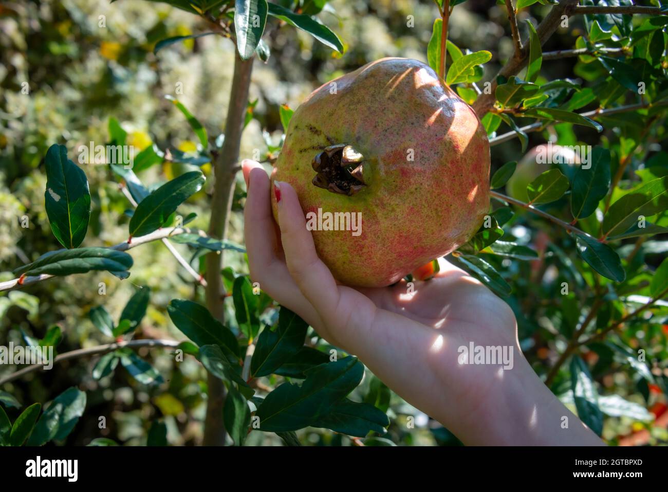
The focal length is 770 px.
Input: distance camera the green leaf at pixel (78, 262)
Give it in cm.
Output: 35.3cm
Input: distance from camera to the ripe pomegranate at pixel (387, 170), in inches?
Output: 13.8in
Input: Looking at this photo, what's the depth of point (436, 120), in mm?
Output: 354mm
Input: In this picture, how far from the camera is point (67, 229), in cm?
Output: 37.5cm
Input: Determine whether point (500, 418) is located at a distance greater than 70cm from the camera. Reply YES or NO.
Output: NO
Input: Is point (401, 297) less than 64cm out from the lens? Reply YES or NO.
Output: YES
